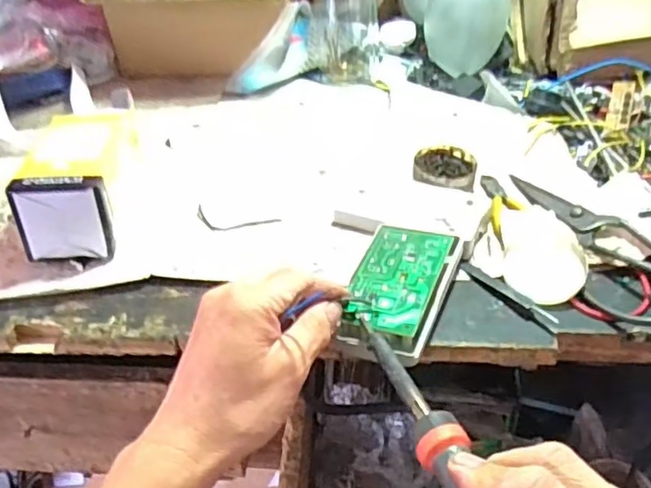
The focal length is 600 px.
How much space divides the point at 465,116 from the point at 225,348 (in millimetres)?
386

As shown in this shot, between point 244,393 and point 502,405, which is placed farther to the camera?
point 502,405

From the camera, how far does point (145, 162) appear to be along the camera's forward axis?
549 millimetres

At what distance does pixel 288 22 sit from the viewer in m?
0.647

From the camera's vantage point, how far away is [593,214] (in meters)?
0.454

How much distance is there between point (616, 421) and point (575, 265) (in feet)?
0.507

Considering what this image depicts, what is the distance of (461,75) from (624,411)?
1.226ft

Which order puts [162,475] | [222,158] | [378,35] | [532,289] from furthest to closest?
[378,35]
[222,158]
[532,289]
[162,475]

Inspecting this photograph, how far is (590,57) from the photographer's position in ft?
2.061

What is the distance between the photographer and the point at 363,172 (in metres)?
0.541

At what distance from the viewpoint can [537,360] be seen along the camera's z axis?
38.4cm

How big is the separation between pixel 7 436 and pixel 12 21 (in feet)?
1.422

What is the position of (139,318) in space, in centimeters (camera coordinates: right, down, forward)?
(-12.8, 5.1, 41.5)

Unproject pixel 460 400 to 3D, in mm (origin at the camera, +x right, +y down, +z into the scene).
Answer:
(111, 129, 497)

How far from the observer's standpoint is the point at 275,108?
67.4cm

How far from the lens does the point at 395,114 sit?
0.619 m

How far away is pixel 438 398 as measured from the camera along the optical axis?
1.641ft

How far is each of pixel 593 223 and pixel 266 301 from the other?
0.266 metres

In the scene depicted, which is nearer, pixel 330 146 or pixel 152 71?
pixel 330 146

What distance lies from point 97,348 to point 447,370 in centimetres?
29.9

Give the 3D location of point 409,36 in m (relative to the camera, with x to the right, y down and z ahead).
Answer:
(0.103, -0.255, 0.741)

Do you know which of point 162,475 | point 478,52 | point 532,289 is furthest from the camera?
point 478,52

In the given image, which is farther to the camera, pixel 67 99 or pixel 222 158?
pixel 67 99
